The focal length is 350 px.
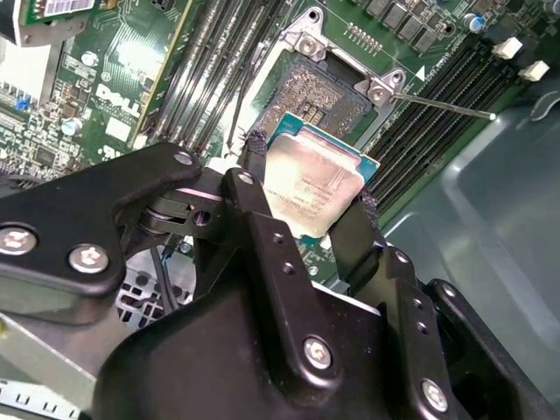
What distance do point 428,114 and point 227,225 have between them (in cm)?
14.9

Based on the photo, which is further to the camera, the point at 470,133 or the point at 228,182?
the point at 470,133

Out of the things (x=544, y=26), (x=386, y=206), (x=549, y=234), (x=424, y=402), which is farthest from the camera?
(x=386, y=206)

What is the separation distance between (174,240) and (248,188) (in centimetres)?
17.4

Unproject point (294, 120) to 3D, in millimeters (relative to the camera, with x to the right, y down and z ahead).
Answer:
(6, -34, 135)

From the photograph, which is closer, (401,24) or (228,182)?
(228,182)

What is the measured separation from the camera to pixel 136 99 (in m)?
0.203

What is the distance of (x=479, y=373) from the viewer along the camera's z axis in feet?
0.294

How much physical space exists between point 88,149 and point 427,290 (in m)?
0.213

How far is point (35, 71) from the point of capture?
187mm

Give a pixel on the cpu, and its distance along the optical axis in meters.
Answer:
(315, 195), 0.148 meters

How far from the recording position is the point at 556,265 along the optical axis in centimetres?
13.6

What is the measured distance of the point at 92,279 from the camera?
0.190ft

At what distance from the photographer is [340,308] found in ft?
0.284

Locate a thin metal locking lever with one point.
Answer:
(446, 106)

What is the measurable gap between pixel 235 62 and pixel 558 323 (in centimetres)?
18.5

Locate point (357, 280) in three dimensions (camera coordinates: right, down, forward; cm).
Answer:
(2.9, 2.6, 12.7)

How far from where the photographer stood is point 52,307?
2.23 inches

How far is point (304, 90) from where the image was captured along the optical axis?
0.193 metres
